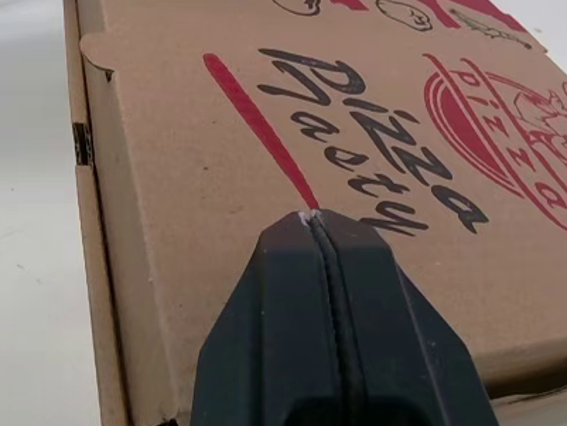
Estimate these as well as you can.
Q: the depth at point (330, 109)? [m] Leave out the unit.
A: 0.151
Q: What's the camera depth reading for point (420, 337)? [m] Leave out the unit.
A: 0.066
Q: Determine whether point (267, 186) is located at a distance greater than 0.06 m from the camera. (yes/no)
A: Yes.
Q: Can you see whether point (516, 171) or point (310, 283) is farther from the camera?
A: point (516, 171)
Q: Based on this photo, what's the distance between point (267, 186) and point (310, 283)? [m] Leave out the unit.
A: 0.054
Q: Find the distance between point (289, 177) and the camera. [m] Leave out the unit.
A: 0.126
Q: Estimate depth: point (495, 375). [m] Leave out the unit.
A: 0.118
